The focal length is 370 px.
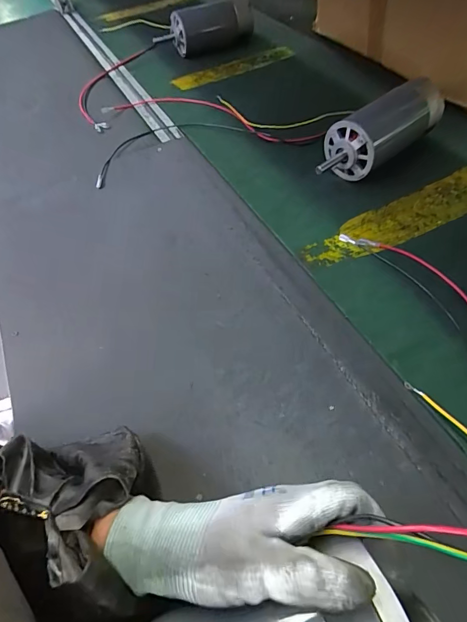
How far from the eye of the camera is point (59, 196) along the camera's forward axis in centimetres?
54.5

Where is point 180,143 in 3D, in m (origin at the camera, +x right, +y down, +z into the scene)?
(-0.089, -0.280, 0.620)

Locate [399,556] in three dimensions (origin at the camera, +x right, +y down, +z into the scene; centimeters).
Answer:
(11.7, 17.3, 26.3)

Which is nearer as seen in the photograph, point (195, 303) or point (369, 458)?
point (369, 458)

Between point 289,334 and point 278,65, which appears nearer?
point 289,334

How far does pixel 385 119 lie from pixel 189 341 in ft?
1.33

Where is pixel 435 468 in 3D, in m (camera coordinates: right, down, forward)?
(0.163, 0.128, 0.301)

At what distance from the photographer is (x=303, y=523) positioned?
205 millimetres

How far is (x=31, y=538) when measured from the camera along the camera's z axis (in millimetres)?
234

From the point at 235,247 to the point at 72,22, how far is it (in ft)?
3.40

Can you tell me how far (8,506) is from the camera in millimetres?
235

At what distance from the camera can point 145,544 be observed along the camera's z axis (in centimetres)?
21.1

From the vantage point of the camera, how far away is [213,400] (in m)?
0.35

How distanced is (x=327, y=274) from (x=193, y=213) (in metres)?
0.21

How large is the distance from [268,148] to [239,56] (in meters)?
0.39

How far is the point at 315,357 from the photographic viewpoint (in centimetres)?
36.8

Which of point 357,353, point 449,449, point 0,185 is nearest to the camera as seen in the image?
point 449,449

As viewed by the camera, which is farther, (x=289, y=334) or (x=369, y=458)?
(x=289, y=334)

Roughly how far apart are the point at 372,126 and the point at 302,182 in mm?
114

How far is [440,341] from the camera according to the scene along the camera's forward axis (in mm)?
371

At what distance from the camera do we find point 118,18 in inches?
40.06

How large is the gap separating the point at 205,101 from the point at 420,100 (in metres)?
0.38

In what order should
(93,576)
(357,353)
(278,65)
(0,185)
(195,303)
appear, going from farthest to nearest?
(278,65) > (0,185) > (195,303) > (357,353) > (93,576)
